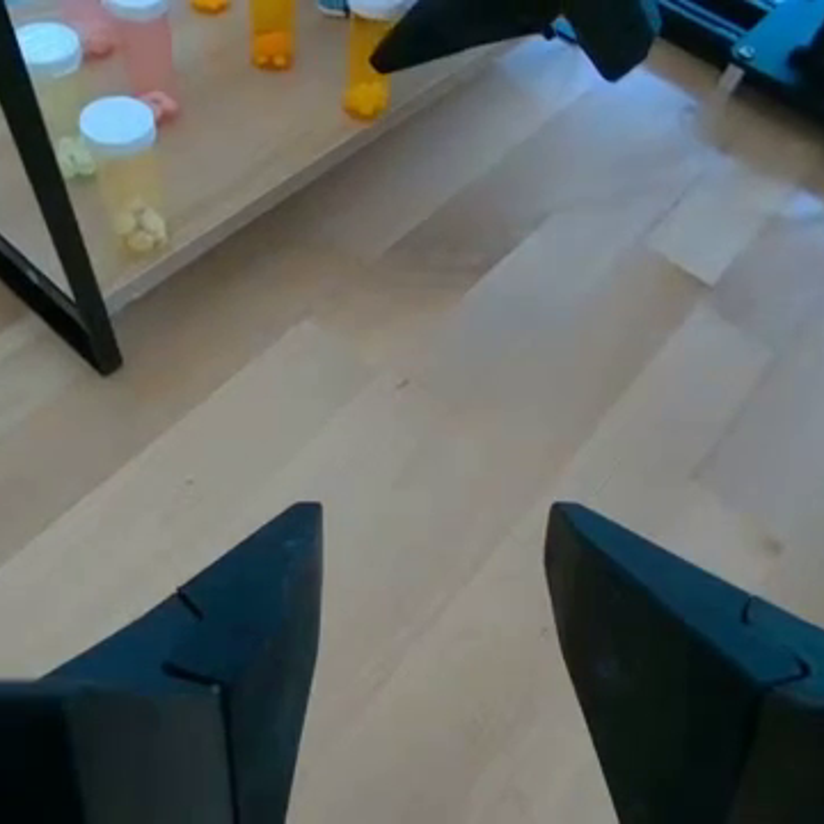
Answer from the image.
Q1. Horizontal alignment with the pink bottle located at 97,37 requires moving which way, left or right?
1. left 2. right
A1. 1

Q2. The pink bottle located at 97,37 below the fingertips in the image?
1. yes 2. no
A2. 2

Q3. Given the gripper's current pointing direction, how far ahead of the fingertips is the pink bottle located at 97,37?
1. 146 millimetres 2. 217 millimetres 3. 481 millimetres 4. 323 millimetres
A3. 4

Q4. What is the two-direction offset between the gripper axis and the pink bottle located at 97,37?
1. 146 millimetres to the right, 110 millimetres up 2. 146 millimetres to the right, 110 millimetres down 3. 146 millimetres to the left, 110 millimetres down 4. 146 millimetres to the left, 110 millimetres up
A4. 4

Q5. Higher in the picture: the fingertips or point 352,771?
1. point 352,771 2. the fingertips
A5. 2

